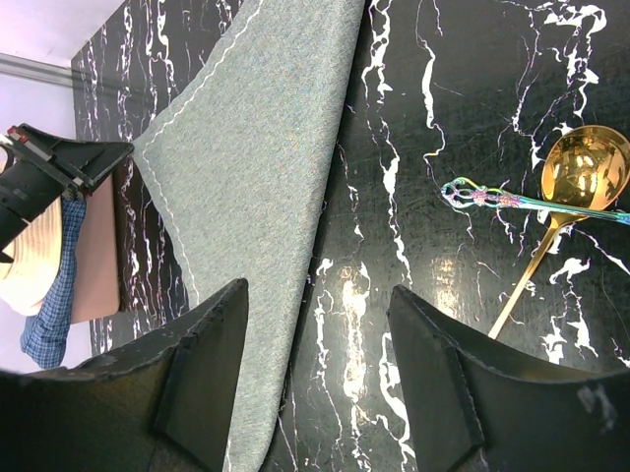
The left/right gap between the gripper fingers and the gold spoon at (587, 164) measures 139 millimetres to the right.
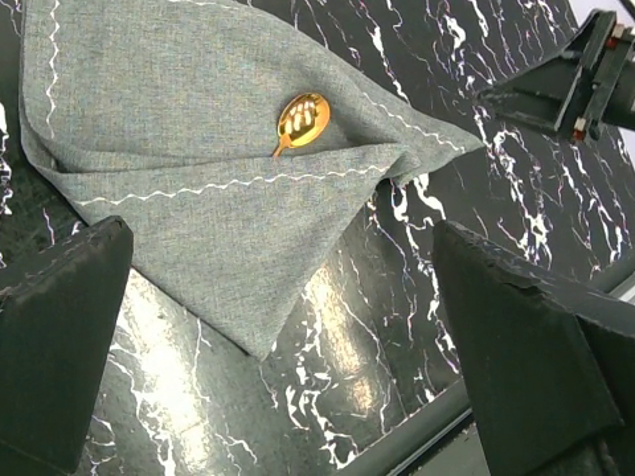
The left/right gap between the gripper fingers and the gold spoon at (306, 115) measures 13 millimetres to the right.
